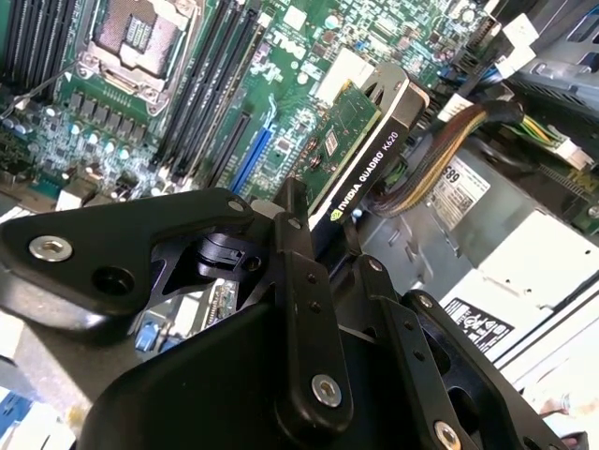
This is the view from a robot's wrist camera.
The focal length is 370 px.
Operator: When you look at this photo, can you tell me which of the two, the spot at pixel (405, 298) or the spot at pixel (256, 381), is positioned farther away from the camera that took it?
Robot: The spot at pixel (405, 298).
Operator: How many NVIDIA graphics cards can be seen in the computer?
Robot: One
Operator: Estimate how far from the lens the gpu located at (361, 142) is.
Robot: 12.0 centimetres.
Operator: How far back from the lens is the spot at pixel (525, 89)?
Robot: 27.9 centimetres.
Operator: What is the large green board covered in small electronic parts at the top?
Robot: A computer motherboard
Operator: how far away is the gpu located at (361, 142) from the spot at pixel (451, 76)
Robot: 20.4 centimetres.
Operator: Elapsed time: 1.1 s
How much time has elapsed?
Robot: 1.1 s
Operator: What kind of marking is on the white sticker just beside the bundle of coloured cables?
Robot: A barcode and printed text
